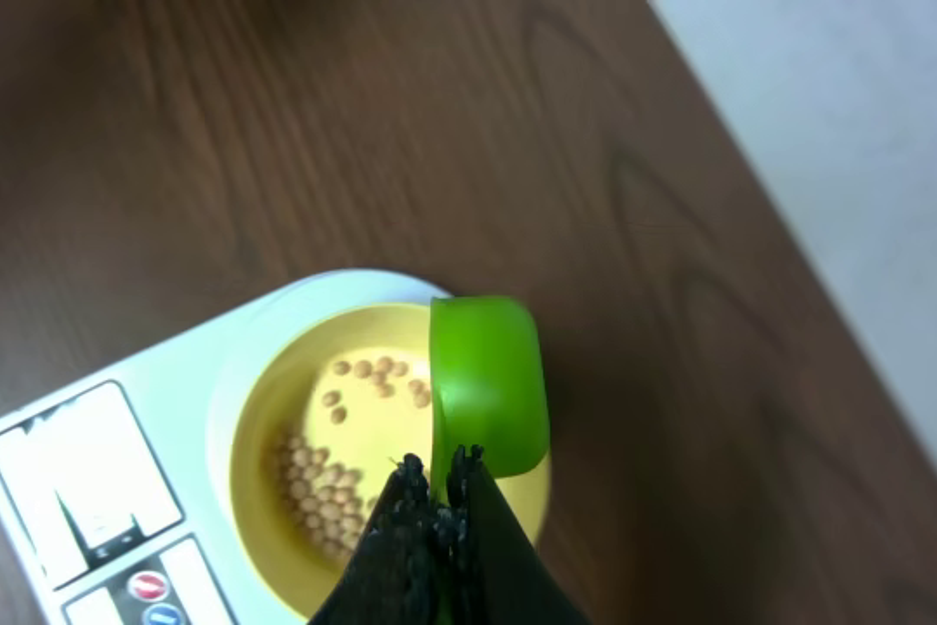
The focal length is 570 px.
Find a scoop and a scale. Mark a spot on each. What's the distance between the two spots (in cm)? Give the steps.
Scoop: pixel (486, 361), depth ≈ 11.5 cm
Scale: pixel (104, 460), depth ≈ 23.4 cm
Offset across the image ≈ 15.5 cm
Depth offset = 23.4 − 11.5 = 11.9 cm
Total distance = √(offset across the image² + depth offset²) = √(15.5² + 11.9²) = 19.5 cm
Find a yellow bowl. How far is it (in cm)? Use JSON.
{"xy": [370, 332], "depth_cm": 23.2}
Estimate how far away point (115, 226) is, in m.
0.274
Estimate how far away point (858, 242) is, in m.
0.371
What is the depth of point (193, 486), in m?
0.239
